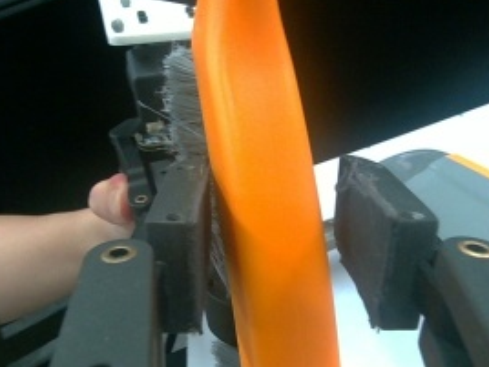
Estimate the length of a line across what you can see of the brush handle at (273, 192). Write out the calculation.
Real size ≈ 2.2 cm
Opposite edges: (219, 201), (315, 186)
Size in the image = √((315 - 219)² + (201 - 186)²) = 97 px
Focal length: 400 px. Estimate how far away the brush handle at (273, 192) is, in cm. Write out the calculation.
Depth = focal length · real size / size in the image = 400 · 2.2 / 97 = 9.1 cm
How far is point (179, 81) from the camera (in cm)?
17.7
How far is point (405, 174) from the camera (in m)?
0.41
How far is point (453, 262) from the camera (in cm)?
6.8
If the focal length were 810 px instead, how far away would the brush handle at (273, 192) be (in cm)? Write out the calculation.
Depth = focal length · real size / size in the image = 810 · 2.2 / 97 = 18.4 cm
